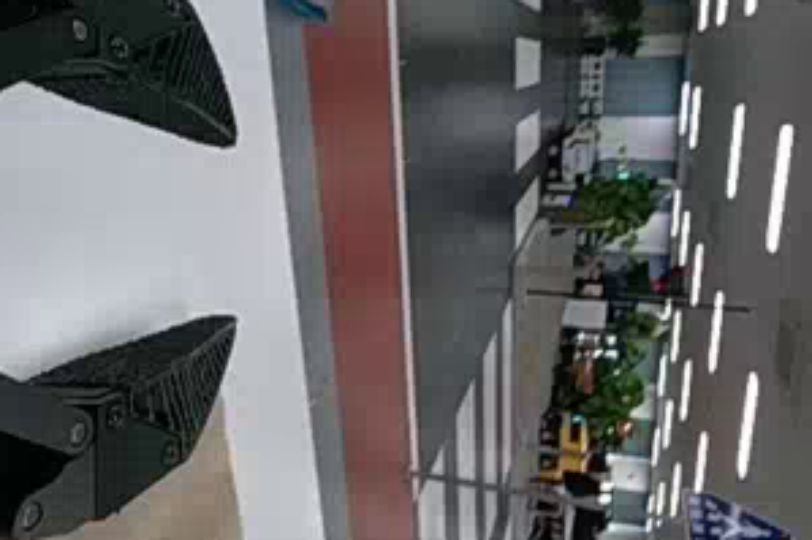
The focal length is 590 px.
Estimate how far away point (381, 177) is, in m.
2.987
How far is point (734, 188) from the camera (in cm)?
787.7
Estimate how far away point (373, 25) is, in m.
2.771
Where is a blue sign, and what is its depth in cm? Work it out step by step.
Pixel: (731, 533)
Endpoints: (691, 526), (778, 526)
Size in the image = 778 - 691 = 87 px
Actual size ≈ 42.3 cm
Distance from the camera = focal length · actual size / size in the image = 590 · 42.3 / 87 = 286.9 cm
